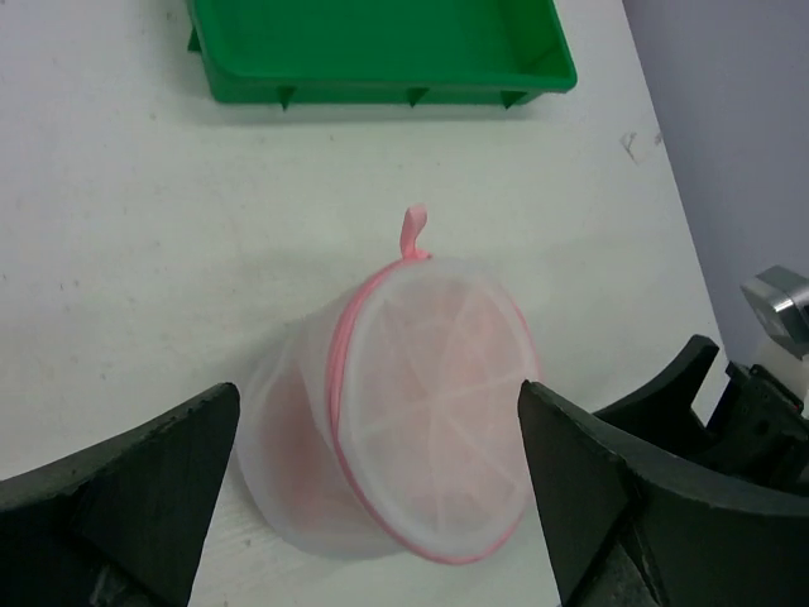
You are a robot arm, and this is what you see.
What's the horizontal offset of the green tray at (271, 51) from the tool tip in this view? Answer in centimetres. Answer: 10.4 cm left
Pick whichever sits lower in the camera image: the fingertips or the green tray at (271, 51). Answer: the fingertips
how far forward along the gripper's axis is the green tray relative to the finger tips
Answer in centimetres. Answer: roughly 33.9 cm
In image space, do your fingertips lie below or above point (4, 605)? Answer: above
